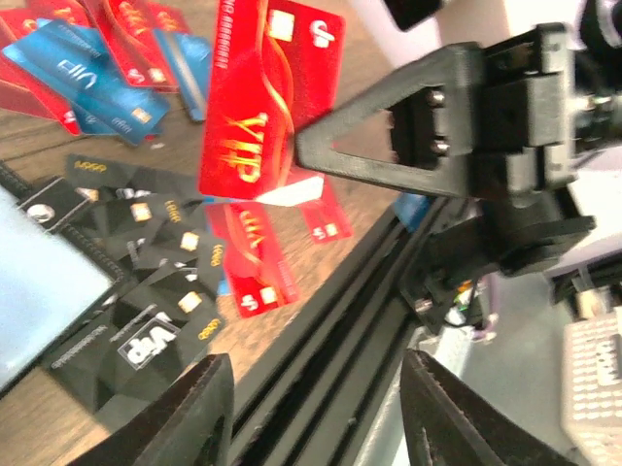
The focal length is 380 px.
Tap the blue card seen at column 74, row 67 on its right side, camera view. Does the blue card seen at column 74, row 67 end up closer or farther, relative to the red VIP credit card seen at column 277, row 48?
farther
If the blue card seen at column 74, row 67 drifted to the left in the image, would it gain clearance from the red VIP credit card seen at column 277, row 48?
yes
Measuring sideways from the card holder seen at column 56, row 277, which edge of the frame, left or right, could a ruler reach only in the longest distance?
right
